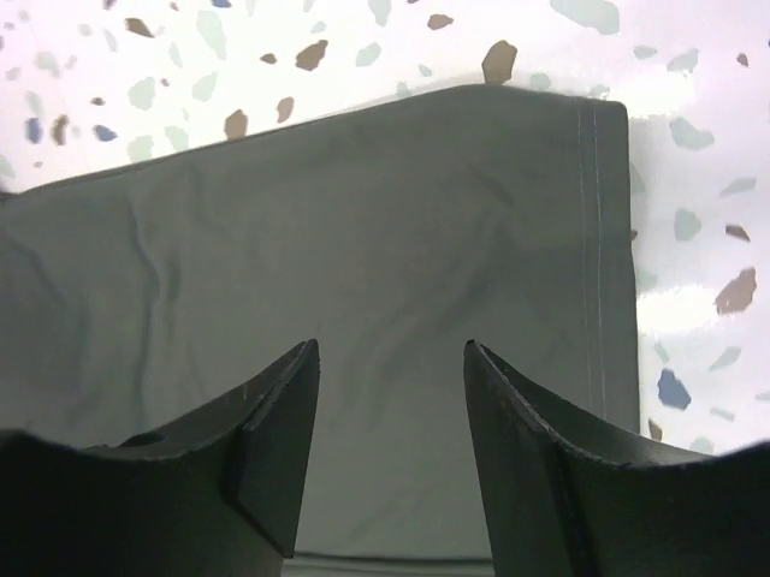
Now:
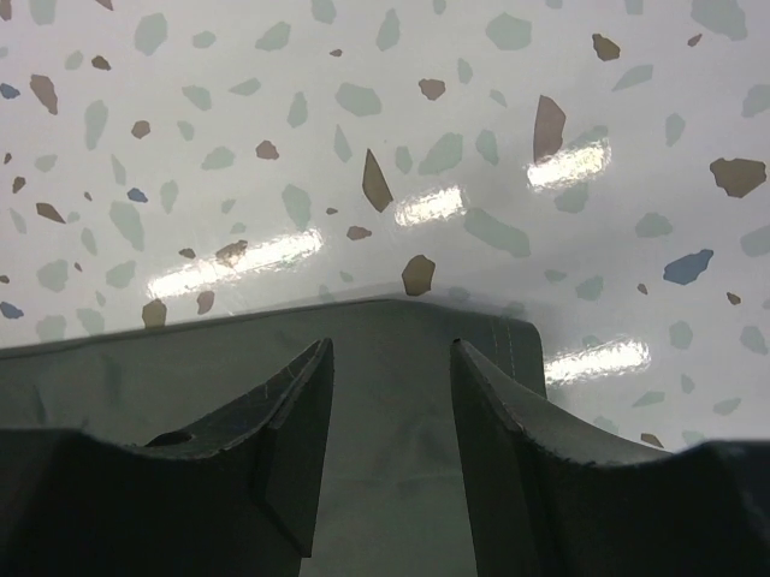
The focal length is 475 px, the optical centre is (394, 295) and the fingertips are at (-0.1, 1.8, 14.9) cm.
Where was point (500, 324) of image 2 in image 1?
[585, 109]
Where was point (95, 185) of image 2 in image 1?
out of view
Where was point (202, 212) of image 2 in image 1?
[284, 12]
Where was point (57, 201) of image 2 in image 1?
[146, 15]
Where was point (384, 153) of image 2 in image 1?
out of view
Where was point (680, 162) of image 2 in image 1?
out of view
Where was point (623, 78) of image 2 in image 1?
out of view
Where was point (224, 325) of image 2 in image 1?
[299, 133]
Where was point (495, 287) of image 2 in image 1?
[580, 70]
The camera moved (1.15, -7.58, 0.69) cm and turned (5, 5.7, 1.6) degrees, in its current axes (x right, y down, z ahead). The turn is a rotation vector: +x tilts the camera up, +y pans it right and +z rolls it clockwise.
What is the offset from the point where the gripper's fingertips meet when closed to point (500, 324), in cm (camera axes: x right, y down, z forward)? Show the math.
In image 1: (585, 109)
Lens distortion: small
Corrected for the turn = (585, 109) rotated by (-5, -5.7, -1.6) degrees = (523, 156)
Shift in y = 156 − 324 = -168 px
Pixels from centre = 156 − 295 = -139 px
Depth = (focal length × move down − pixels from centre × move ahead) / shift = (475 × (-7.58) − (-139) × 0.69) / (-168) = (-3600.5 − (-95.91)) / (-168) = -3504.59 / (-168) = 20.9 cm
Right of the camera = (x − centre x) × depth / focal length = (500 − 394) × 20.9 / 475 = 4.7 cm
Down from the camera = (y − centre y) × depth / focal length = (324 − 295) × 20.9 / 475 = 1.3 cm
Offset = (right, down, depth) − fingertips = (4.7, 1.3, 20.9) − (-0.1, 1.8, 14.9) = (4.8, -0.5, 6.0) cm
Would the fingertips close on that exact spot? no
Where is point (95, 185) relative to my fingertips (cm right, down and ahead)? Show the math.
In image 1: out of view, so can't triangulate
Depth by eye ≈ 23.4 cm
Right of the camera ≈ -14.9 cm
Down from the camera ≈ -5.5 cm
Offset = (right, down, depth) − fingertips = (-14.9, -5.5, 23.4) − (-0.1, 1.8, 14.9) = (-14.8, -7.3, 8.5) cm
Would the fingertips close on that exact spot? no
